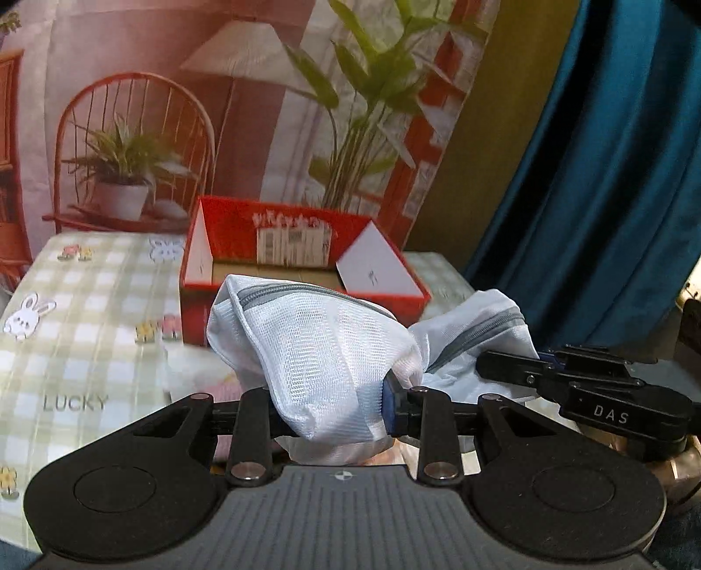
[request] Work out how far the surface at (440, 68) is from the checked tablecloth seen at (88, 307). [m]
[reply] 0.787 m
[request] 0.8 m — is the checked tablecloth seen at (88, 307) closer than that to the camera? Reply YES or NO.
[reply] YES
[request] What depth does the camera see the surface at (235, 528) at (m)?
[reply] 0.041 m
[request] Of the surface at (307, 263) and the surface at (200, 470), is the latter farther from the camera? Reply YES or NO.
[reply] NO
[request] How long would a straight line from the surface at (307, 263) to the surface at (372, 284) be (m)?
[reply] 0.134 m
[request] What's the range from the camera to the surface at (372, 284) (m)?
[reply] 0.512 m
